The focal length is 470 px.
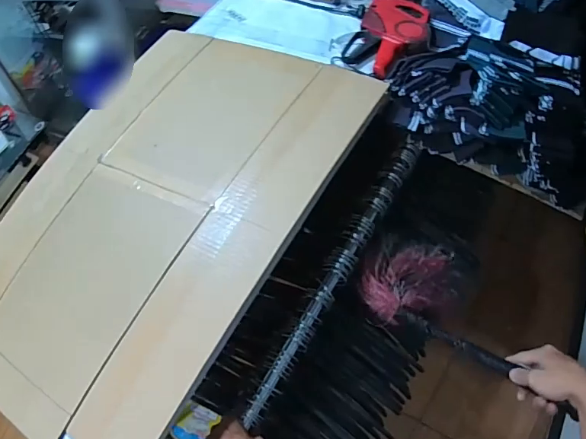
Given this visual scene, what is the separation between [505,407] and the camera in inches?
54.59

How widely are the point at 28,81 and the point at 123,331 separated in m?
1.813

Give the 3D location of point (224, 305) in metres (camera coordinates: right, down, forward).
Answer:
(-0.090, 0.112, 0.602)

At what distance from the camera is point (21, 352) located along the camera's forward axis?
0.596 meters

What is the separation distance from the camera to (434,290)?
837 mm

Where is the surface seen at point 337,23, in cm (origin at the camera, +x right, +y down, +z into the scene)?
(9.3, -41.9, 92.2)

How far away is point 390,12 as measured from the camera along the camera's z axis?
2.778ft

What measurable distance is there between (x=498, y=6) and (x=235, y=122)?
1.875 feet

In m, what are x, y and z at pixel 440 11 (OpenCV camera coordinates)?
(0.292, -0.438, 0.858)

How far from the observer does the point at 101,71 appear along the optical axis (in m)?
1.360

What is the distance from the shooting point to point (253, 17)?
95.9 cm

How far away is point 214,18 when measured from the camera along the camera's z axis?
0.971 m

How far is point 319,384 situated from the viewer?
788mm

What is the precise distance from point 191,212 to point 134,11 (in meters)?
0.789

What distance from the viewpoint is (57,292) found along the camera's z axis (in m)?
0.634
